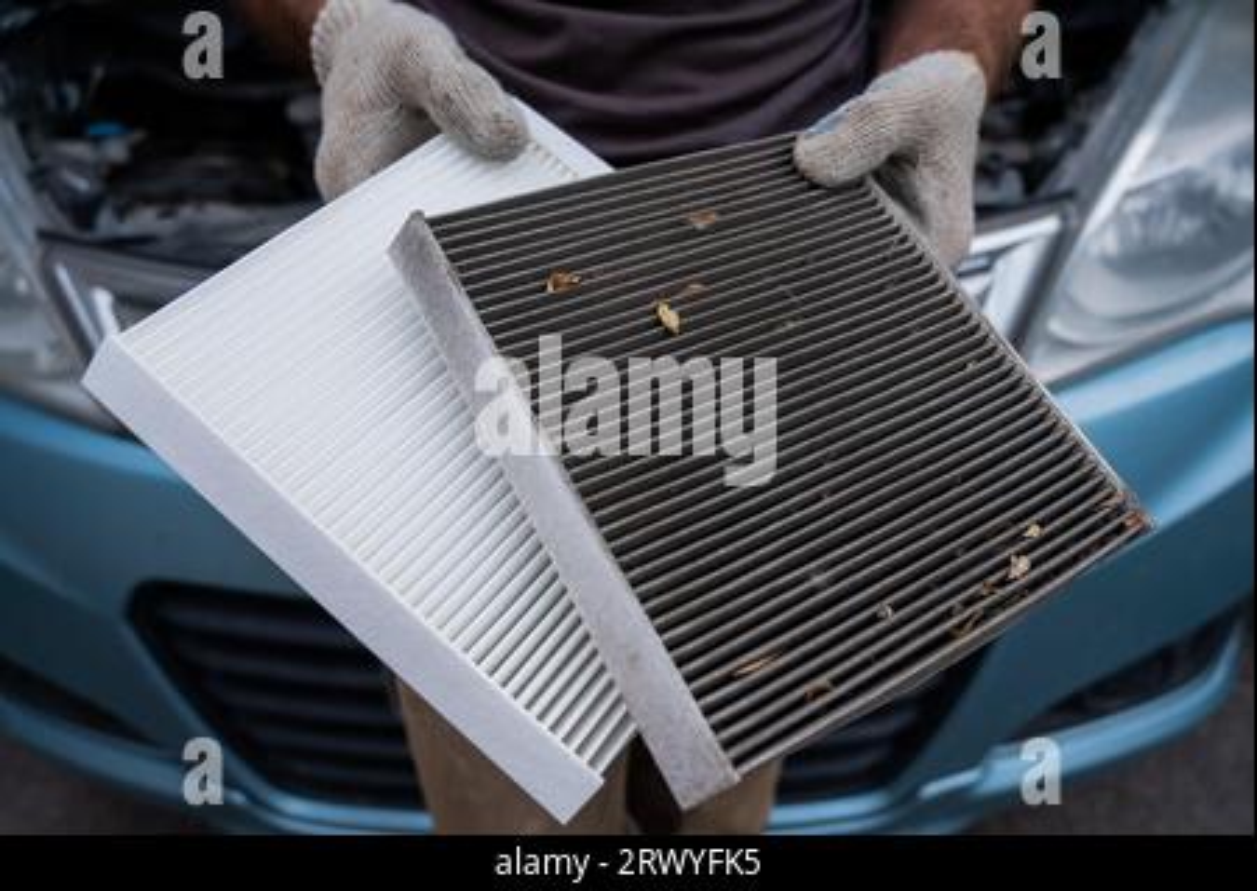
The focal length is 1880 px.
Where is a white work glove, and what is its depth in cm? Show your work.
Location: (909, 143)
Edge pixels: (867, 90), (970, 241)
Size in pixels = sqrt((970 - 867)^2 + (241 - 90)^2) = 183 px
True size: about 8.6 cm
Distance = focal length * true size / size in pixels = 1880 * 8.6 / 183 = 88.3 cm
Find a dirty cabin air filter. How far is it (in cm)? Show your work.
Location: (850, 473)
Edge pixels: (493, 205), (984, 641)
Size in pixels = sqrt((984 - 493)^2 + (641 - 205)^2) = 657 px
True size: about 26.7 cm
Distance = focal length * true size / size in pixels = 1880 * 26.7 / 657 = 76.4 cm
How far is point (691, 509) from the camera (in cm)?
73.7
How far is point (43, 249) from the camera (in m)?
0.982
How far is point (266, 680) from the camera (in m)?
0.968
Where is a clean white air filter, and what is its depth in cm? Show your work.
Location: (378, 465)
Edge pixels: (261, 247), (574, 811)
Size in pixels = sqrt((574 - 261)^2 + (811 - 247)^2) = 645 px
True size: about 25.2 cm
Distance = focal length * true size / size in pixels = 1880 * 25.2 / 645 = 73.5 cm
